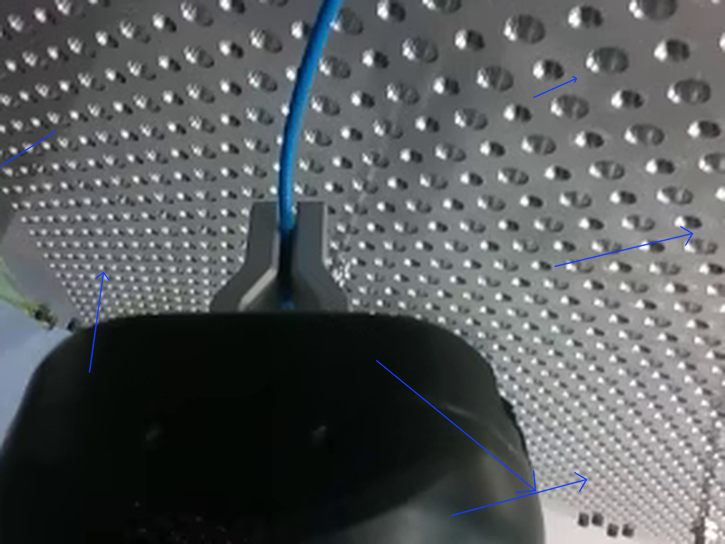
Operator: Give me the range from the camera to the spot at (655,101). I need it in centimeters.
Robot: Around 18.1 cm.
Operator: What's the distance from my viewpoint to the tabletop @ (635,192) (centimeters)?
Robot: Around 21.7 cm.
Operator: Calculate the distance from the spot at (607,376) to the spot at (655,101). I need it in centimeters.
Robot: Around 20.5 cm.
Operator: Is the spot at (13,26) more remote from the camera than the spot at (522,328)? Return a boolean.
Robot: False
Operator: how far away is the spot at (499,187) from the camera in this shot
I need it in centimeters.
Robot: Around 23.7 cm.
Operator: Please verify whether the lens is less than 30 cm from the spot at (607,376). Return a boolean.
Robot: False
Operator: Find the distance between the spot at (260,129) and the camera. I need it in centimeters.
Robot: Around 25.1 cm.
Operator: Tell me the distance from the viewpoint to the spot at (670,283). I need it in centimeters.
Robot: Around 25.9 cm.
